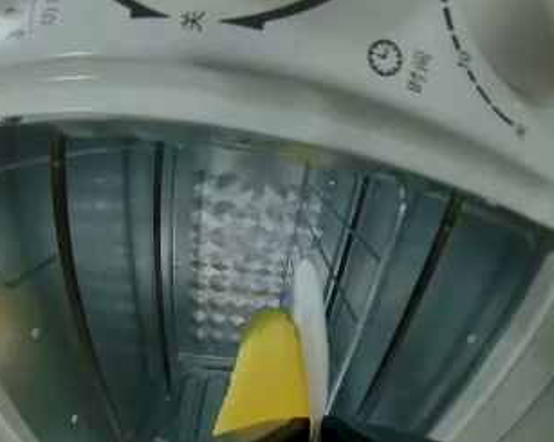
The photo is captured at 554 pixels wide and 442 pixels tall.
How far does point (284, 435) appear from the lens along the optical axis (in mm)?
73

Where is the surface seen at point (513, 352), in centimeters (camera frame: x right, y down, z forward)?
(10.3, 5.3, 8.3)

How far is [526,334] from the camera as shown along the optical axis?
3.12 inches

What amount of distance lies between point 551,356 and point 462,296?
0.173 feet

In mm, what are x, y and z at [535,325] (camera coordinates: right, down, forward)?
(105, 38, 76)

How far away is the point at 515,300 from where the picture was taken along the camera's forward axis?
3.49 inches

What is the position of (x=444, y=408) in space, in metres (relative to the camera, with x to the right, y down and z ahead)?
(0.094, 0.102, 0.111)

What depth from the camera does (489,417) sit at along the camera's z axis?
0.289ft

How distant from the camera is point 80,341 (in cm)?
13.2

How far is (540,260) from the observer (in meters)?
0.080

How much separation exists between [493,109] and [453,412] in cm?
14.8

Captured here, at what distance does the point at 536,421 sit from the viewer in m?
0.073

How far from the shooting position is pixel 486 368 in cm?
9.4

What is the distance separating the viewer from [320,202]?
0.883ft

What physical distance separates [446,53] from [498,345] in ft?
0.397

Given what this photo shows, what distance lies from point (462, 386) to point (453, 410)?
16 millimetres

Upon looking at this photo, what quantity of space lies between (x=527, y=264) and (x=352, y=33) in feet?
0.362
